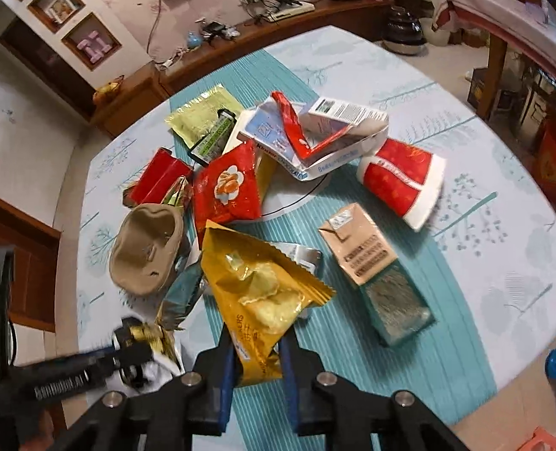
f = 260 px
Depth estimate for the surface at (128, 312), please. approximately 10.5 inches
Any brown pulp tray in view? yes
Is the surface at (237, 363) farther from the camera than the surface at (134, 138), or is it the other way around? the surface at (134, 138)
